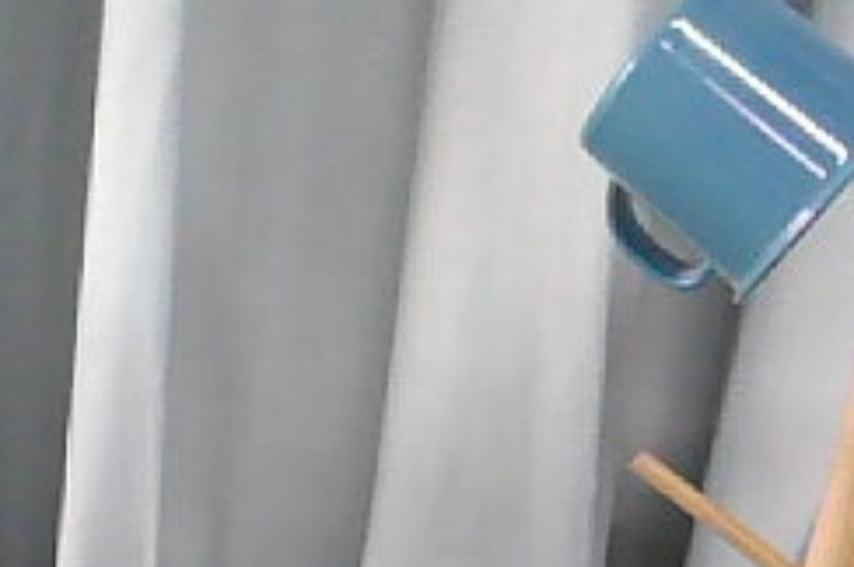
Q: What would you say the width of the cup located at [743, 117] is?
A: 8.7 centimeters
Q: Estimate depth: the cup located at [743, 117].
A: 47.2 centimeters
